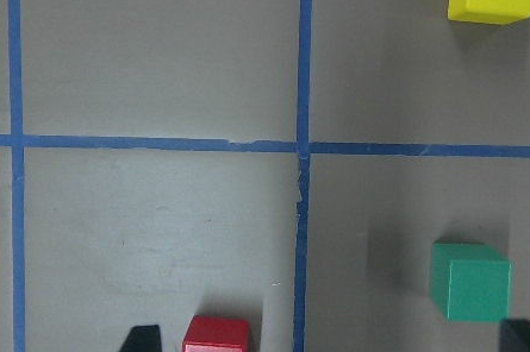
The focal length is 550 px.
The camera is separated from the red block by 43.9 centimeters.
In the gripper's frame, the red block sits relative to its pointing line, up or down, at 13.8 centimeters down.
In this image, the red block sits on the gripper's left.
